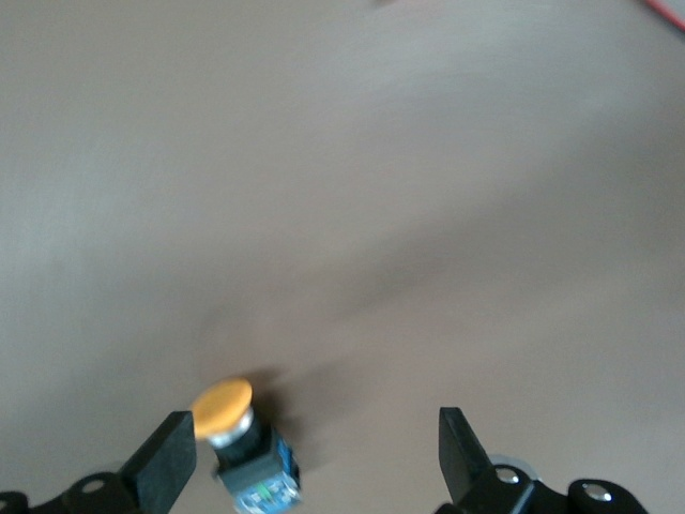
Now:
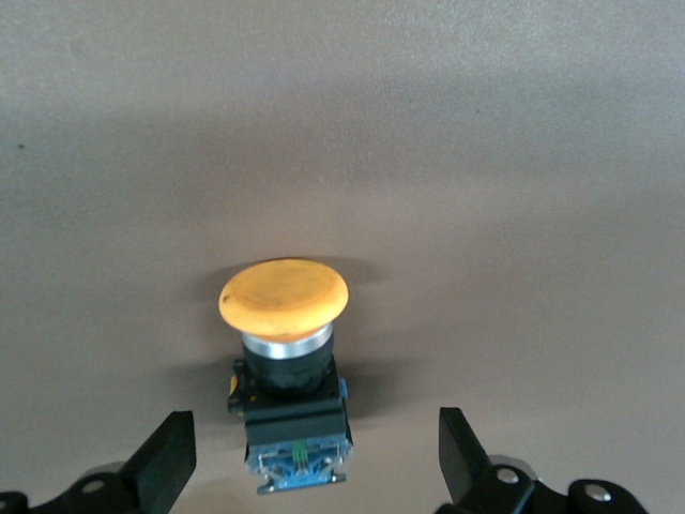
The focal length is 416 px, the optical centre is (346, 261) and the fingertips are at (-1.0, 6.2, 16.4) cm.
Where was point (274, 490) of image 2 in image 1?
out of view
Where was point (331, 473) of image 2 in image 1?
[291, 500]
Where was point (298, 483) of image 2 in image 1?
[272, 510]
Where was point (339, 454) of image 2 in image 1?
[289, 488]
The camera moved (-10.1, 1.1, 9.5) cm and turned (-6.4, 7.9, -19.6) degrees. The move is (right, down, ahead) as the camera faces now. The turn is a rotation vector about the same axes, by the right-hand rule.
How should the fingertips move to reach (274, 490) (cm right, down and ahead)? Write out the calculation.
In image 1: out of view, so can't triangulate
Depth by eye ≈ 15.1 cm
Right of the camera = (x - centre x) × depth / focal length = (274 - 346) × 15.1 / 416 = -2.6 cm
Down from the camera = (y - centre y) × depth / focal length = (490 - 261) × 15.1 / 416 = 8.3 cm
Offset = (right, down, depth) - fingertips = (-2.6, 8.3, 15.1) - (-1.0, 6.2, 16.4) = (-1.6, 2.1, -1.3) cm
Would the fingertips close on that exact spot? no
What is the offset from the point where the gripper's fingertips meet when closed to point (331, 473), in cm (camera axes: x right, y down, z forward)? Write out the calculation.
In image 1: (291, 500)
Lens distortion: small
With the camera's turn undone = (291, 500) rotated by (6.4, -7.9, 19.6) degrees = (167, 410)
Disparity in x = 167 - 331 = -164 px
Pixels from centre = 167 - 346 = -179 px
Depth = (focal length × move right - pixels from centre × move ahead) / disparity = (416 × (-10.1) - (-179) × 9.5) / (-164) = (-4201.6 - (-1700.5)) / (-164) = -2501.1 / (-164) = 15.3 cm
Right of the camera = (x - centre x) × depth / focal length = (331 - 346) × 15.3 / 416 = -0.6 cm
Down from the camera = (y - centre y) × depth / focal length = (473 - 261) × 15.3 / 416 = 7.8 cm
Offset = (right, down, depth) - fingertips = (-0.6, 7.8, 15.3) - (-1.0, 6.2, 16.4) = (0.4, 1.6, -1.1) cm
Would the fingertips close on that exact spot? maybe
